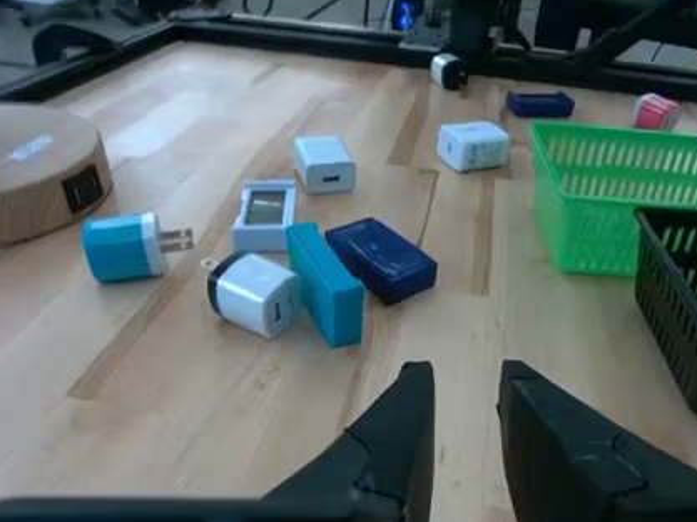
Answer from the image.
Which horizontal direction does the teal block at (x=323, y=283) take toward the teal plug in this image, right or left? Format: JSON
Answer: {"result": "left"}
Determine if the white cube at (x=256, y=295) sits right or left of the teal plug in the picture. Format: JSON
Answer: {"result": "right"}
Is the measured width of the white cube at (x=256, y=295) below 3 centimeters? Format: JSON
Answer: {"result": false}
